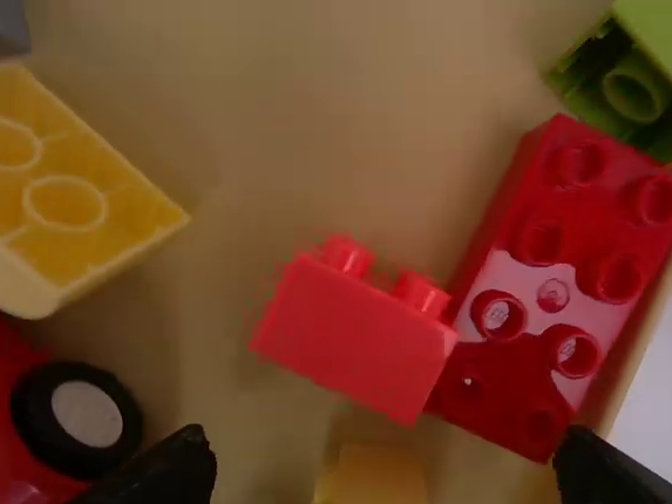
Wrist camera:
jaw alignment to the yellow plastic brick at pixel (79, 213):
Left 2 inches; up 2 inches.
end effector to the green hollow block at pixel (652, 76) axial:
1 inch.
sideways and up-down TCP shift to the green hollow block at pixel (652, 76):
Right 2 inches; up 3 inches.
